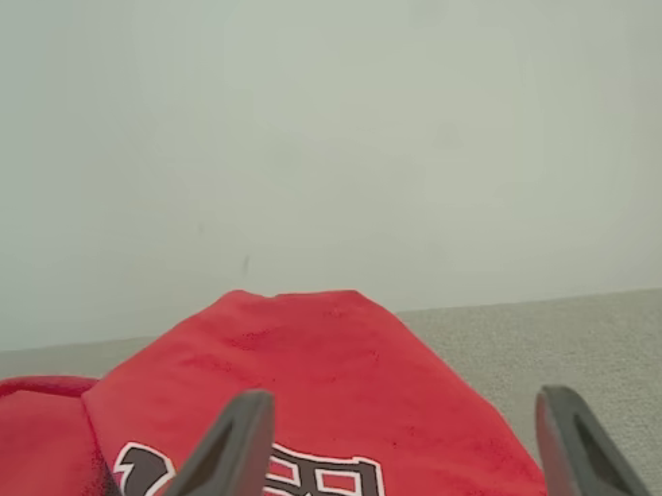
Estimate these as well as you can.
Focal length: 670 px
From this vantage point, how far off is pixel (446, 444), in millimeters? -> Estimated at 242 millimeters.
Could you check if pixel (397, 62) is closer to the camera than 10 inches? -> No.
